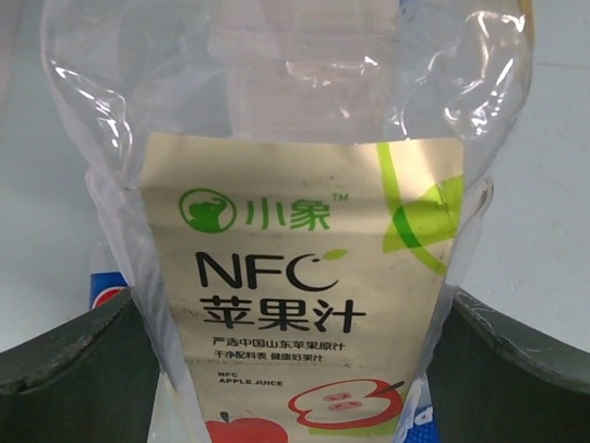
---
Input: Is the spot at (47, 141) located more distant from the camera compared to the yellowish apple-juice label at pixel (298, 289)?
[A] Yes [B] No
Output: A
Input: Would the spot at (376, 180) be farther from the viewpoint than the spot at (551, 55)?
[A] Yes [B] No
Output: B
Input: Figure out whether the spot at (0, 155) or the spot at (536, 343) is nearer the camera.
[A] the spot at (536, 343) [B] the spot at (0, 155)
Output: A
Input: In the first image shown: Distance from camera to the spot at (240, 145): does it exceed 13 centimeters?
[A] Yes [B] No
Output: B
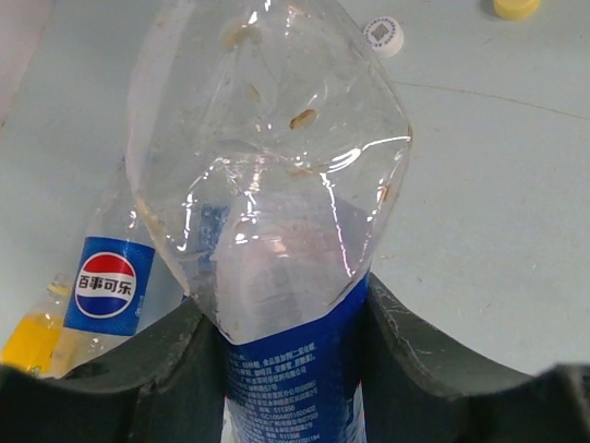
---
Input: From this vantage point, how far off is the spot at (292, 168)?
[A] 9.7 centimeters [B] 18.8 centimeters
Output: A
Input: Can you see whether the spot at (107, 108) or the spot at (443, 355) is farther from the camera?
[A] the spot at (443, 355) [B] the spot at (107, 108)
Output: B
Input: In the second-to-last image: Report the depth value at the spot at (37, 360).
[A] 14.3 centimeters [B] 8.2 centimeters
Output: B
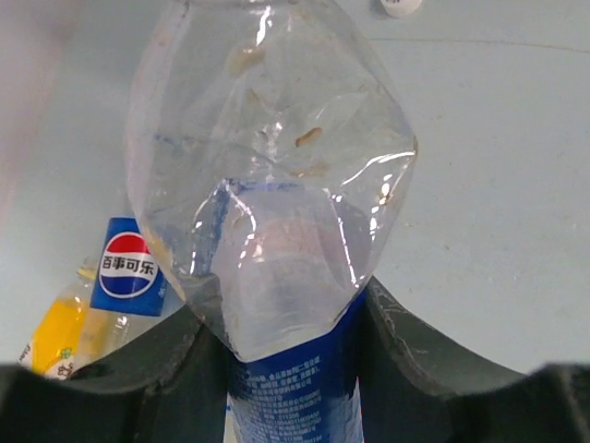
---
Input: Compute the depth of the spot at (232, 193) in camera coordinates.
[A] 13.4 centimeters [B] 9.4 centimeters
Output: B
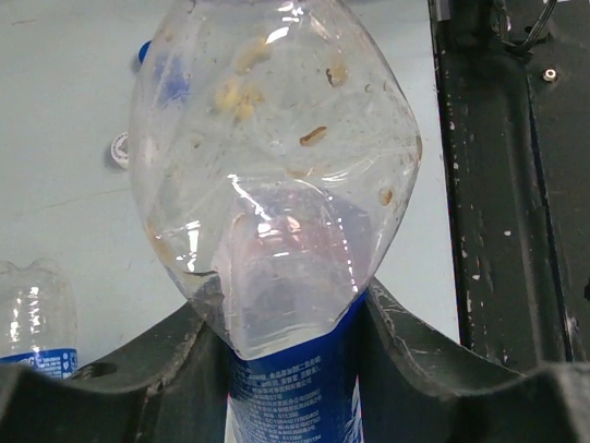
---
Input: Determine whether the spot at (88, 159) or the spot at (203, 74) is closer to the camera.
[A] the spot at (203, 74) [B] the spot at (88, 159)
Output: A
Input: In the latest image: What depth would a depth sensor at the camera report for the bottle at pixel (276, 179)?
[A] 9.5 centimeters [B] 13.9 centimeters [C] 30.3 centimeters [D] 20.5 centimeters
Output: A
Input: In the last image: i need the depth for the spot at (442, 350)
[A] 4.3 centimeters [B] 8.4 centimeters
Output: B
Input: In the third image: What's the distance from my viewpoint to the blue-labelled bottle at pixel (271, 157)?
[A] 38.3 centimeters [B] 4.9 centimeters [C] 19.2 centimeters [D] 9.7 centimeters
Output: D
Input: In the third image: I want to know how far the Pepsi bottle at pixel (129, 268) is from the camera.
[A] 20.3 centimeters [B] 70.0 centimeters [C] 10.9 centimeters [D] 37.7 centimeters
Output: D
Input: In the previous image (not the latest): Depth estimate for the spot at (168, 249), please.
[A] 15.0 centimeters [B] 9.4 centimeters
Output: B
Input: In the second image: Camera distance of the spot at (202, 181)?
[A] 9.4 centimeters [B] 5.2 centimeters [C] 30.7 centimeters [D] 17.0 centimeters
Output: A
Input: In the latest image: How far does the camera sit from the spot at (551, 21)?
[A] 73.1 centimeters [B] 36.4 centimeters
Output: B
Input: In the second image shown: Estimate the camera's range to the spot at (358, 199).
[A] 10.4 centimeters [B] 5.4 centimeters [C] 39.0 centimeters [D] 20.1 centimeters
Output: A
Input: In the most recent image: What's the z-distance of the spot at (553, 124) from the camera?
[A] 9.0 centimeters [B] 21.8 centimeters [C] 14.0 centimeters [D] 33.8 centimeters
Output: D
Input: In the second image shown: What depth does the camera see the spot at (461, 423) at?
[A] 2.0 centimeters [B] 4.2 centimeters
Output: B
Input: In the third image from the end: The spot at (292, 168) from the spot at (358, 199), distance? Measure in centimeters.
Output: 1.7 centimeters.
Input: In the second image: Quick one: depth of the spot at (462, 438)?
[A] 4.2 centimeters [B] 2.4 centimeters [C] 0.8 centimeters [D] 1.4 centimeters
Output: A
